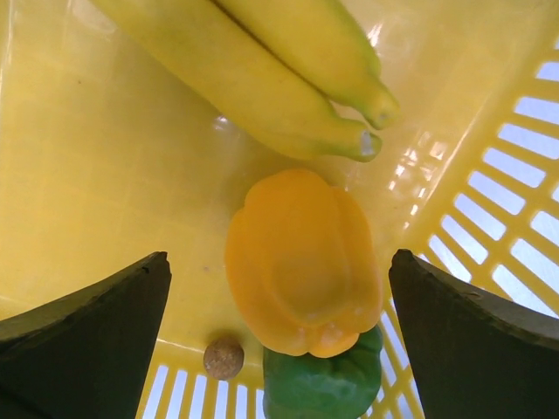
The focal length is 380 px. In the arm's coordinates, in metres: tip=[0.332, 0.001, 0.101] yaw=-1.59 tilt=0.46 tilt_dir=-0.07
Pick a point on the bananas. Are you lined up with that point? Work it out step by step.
Bananas: at (260, 61)
Where the gripper would land: (273, 230)
Offset right in the picture ≈ -0.004 m
Offset up in the picture ≈ 0.070 m
Picture right, in the arm's axes = (cos(yaw), sin(yaw)) = (cos(-1.59), sin(-1.59)) = (-0.019, -1.000)
Picture up, in the arm's axes = (-sin(yaw), cos(yaw)) = (1.000, -0.019)
Move = offset right × picture right + offset up × picture up = -0.004 × (-0.019, -1.000) + 0.070 × (1.000, -0.019) = (0.070, 0.003) m
Target = tip + move = (0.332, 0.001) + (0.070, 0.003) = (0.402, 0.004) m
Distance to move = √(0.070² + 0.003²) = 0.070 m
Lined up (within 0.02 m)? 0.070 ≥ 0.02, so no
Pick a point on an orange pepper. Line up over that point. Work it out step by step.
Orange pepper: at (300, 263)
Where the gripper would land: (273, 230)
Offset right in the picture ≈ 0.011 m
Offset up in the picture ≈ -0.011 m
Picture right, in the arm's axes = (cos(yaw), sin(yaw)) = (cos(-1.59), sin(-1.59)) = (-0.019, -1.000)
Picture up, in the arm's axes = (-sin(yaw), cos(yaw)) = (1.000, -0.019)
Move = offset right × picture right + offset up × picture up = 0.011 × (-0.019, -1.000) + (-0.011) × (1.000, -0.019) = (-0.011, -0.011) m
Target = tip + move = (0.332, 0.001) + (-0.011, -0.011) = (0.321, -0.010) m
Distance to move = √((-0.011)² + (-0.011)²) = 0.016 m
Lined up before moving (within 0.02 m)? 0.016 < 0.02, so yes
